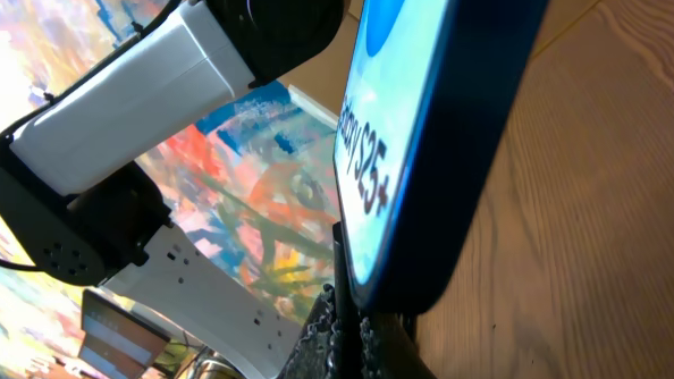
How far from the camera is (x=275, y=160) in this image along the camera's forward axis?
968 millimetres

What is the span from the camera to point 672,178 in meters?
0.320

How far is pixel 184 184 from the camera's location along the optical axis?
108.4 cm

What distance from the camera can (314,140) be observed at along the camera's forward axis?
90.3cm

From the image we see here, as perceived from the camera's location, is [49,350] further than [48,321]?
Yes

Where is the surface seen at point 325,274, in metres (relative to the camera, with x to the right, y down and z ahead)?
(-0.040, 0.281, 1.227)

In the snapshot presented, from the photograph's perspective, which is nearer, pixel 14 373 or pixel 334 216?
pixel 334 216

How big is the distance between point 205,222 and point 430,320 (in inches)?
34.48

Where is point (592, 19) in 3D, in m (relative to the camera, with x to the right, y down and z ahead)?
(0.397, -0.263, 0.560)

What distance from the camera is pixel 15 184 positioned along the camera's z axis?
0.804 feet

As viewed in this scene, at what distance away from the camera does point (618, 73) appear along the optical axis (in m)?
0.449

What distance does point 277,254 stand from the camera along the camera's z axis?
121.5 cm

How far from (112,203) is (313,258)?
922 mm

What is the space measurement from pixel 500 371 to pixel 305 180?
70.7 centimetres

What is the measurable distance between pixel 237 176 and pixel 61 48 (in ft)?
1.648

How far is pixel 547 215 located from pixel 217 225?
98.4 cm

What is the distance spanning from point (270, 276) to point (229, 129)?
586 millimetres

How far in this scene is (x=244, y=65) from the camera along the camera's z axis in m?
0.202

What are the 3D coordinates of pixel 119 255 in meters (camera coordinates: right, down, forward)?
(-0.175, 0.053, 0.296)

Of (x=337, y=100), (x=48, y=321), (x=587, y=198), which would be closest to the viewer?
(x=587, y=198)

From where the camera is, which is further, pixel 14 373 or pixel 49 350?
pixel 14 373

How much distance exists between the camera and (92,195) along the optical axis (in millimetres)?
285

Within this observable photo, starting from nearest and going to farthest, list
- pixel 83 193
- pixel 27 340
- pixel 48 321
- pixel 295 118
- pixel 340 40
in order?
pixel 83 193
pixel 340 40
pixel 295 118
pixel 48 321
pixel 27 340
